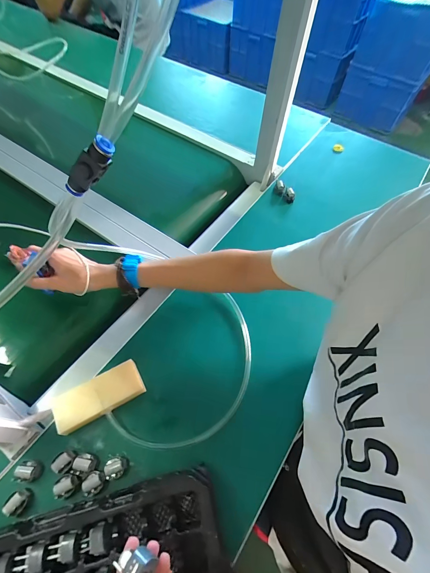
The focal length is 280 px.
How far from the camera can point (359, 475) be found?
253mm

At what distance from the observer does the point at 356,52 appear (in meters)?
1.59

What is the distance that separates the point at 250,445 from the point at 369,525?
0.20 meters

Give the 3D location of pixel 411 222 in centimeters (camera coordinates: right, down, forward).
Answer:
(15.9, -5.1, 22.2)

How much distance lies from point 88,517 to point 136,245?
0.43 meters

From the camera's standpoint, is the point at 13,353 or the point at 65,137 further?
the point at 65,137

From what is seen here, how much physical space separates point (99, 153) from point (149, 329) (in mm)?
333

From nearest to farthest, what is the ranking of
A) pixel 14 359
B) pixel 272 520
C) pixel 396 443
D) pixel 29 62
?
pixel 396 443, pixel 272 520, pixel 14 359, pixel 29 62

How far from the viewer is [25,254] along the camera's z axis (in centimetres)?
42.2

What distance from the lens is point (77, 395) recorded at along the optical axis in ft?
1.29

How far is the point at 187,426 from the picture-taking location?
1.339 ft

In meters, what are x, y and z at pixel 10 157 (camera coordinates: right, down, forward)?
(-0.518, -0.327, 0.700)

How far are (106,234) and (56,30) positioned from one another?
1.18 meters

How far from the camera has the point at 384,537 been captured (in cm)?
20.4

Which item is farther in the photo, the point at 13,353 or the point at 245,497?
the point at 13,353

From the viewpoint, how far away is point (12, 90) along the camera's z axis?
3.289ft

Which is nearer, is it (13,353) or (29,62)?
(13,353)

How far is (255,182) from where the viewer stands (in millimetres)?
718

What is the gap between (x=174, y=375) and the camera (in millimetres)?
444

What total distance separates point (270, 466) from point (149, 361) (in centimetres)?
23.3

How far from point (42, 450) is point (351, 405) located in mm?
402

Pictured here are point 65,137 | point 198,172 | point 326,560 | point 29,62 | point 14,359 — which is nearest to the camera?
point 326,560

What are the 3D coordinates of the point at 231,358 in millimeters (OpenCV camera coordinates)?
(27, 118, 456)
